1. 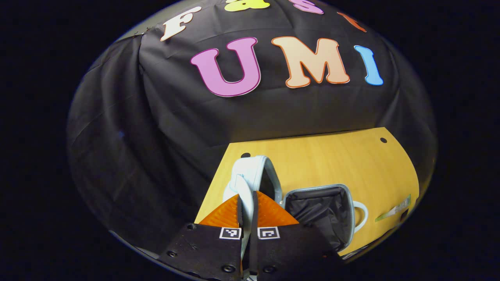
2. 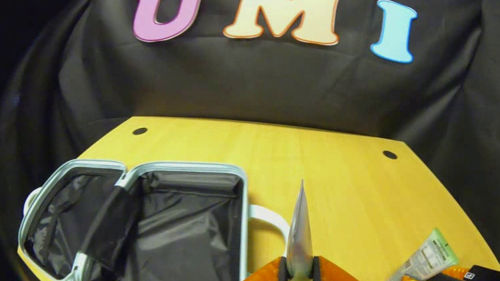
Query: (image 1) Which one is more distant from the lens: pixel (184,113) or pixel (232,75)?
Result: Pixel (184,113)
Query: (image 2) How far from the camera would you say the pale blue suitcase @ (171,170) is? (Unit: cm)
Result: 36.6 cm
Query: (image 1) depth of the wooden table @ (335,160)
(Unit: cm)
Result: 46.4 cm
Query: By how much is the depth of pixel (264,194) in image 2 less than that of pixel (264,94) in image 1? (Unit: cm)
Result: 11.7 cm
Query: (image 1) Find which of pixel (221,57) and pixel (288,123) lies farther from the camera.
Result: Pixel (288,123)
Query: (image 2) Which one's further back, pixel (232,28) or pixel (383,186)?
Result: Pixel (232,28)
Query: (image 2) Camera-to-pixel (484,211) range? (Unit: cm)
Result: 35.2 cm
